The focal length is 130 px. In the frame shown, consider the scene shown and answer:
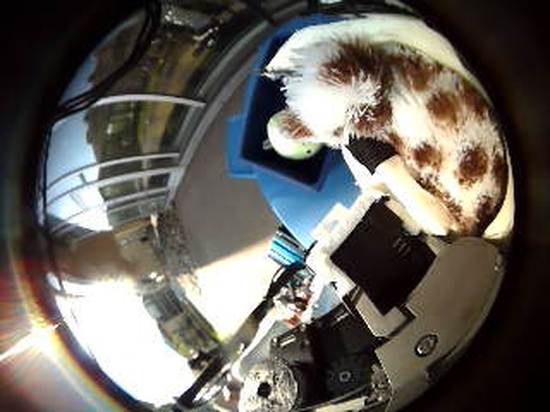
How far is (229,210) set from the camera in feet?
5.82

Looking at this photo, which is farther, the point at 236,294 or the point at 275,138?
the point at 236,294

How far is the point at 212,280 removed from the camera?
10.026 ft

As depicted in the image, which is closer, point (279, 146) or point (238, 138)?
point (279, 146)

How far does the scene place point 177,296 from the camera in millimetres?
3979

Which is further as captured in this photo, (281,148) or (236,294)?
(236,294)

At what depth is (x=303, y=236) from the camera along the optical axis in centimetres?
40.7

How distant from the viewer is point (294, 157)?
11.04 inches

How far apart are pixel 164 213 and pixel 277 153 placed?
5.42m

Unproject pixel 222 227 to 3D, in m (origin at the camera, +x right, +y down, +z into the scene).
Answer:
(-0.819, 0.393, 1.998)

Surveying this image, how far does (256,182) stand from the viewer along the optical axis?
4.571ft

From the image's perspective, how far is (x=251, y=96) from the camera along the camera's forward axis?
0.27 meters

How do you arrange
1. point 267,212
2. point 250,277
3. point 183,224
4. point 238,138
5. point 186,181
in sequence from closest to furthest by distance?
point 238,138 < point 267,212 < point 250,277 < point 186,181 < point 183,224

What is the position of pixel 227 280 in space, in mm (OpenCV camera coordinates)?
(-999, 1694, 2497)

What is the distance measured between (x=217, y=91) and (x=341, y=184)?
1.68m

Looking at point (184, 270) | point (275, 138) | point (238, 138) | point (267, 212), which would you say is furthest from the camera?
point (184, 270)

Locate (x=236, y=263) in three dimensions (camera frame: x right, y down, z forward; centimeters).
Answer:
(-63.5, 103.1, 205.8)

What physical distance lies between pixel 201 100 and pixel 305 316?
2110 millimetres

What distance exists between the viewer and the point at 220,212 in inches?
75.37

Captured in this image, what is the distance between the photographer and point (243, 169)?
0.88 metres

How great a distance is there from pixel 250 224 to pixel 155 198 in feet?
10.25

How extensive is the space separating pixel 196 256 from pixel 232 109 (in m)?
3.68

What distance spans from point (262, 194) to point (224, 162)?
71.7 cm
